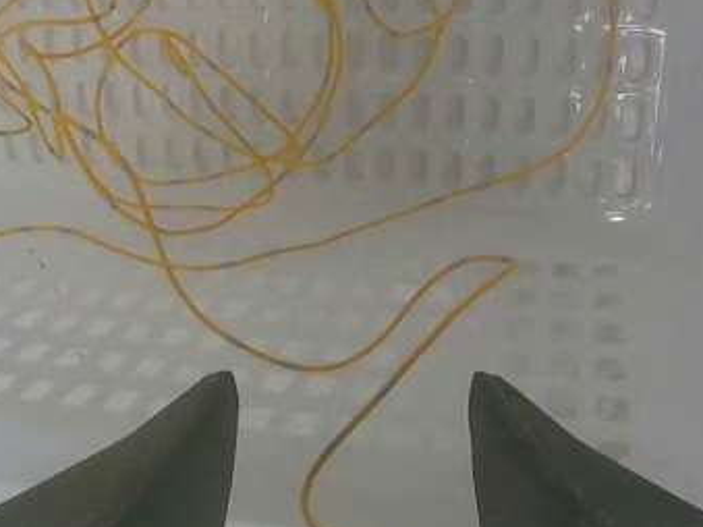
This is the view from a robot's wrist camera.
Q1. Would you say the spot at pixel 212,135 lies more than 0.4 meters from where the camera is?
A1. no

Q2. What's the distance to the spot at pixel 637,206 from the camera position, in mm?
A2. That's 226 millimeters.

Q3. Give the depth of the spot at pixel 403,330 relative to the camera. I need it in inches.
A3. Looks like 7.8 inches.

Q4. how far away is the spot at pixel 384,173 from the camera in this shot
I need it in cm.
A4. The camera is 23.9 centimeters from the spot at pixel 384,173.

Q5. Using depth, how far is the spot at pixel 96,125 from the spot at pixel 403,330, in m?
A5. It's about 0.126 meters.

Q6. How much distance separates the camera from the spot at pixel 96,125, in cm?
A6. Maybe 25.7 centimeters.

